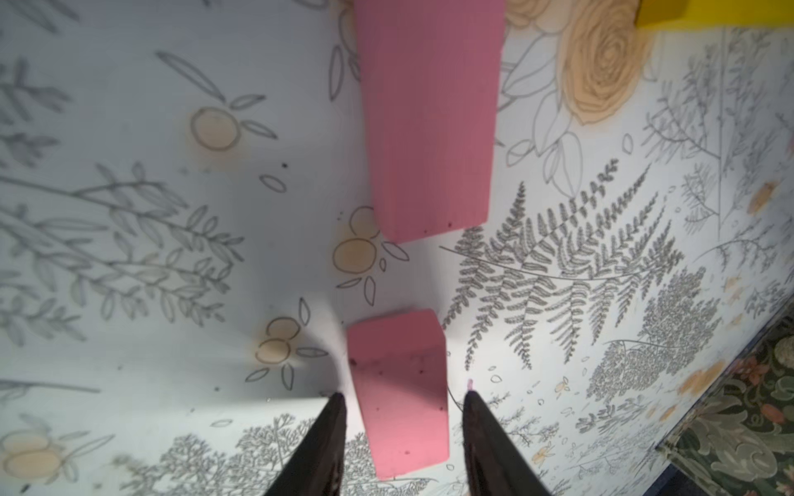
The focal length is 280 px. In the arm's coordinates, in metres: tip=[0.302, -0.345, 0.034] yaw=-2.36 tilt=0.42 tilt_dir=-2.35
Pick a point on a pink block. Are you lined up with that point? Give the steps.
Pink block: at (398, 430)
Spot straight below the gripper: (401, 404)
Error right in the picture ≈ -0.002 m
Error up in the picture ≈ -0.006 m
Picture right, in the arm's axes = (cos(yaw), sin(yaw)) = (cos(-2.36), sin(-2.36)) = (-0.710, -0.704)
Picture up, in the arm's axes = (-sin(yaw), cos(yaw)) = (0.704, -0.710)
Move = error right * picture right + error up * picture up = -0.002 * (-0.710, -0.704) + (-0.006) * (0.704, -0.710) = (-0.003, 0.006) m
Target = tip + move = (0.302, -0.345) + (-0.003, 0.006) = (0.299, -0.339) m
Length of the move = sqrt((-0.003)^2 + 0.006^2) = 0.007 m
Lined up (within 0.02 m)? 0.007 < 0.02, so yes
